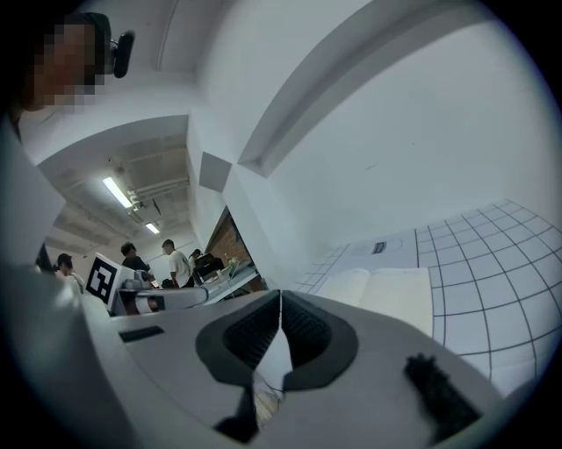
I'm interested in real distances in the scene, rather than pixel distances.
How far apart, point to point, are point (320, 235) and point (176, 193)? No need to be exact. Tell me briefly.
roughly 410 centimeters
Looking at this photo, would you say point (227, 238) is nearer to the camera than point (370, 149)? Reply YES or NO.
NO
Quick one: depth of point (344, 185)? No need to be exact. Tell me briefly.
53 centimeters, roughly.
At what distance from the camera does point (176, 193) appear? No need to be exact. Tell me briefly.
311 centimeters or so.
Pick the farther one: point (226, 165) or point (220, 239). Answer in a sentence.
My answer is point (220, 239).
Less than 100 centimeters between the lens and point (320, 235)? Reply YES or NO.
YES
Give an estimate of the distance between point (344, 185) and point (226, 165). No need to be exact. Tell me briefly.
About 72 centimeters, straight-line.
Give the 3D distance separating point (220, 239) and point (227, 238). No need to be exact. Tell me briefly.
Around 47 centimeters, point to point.
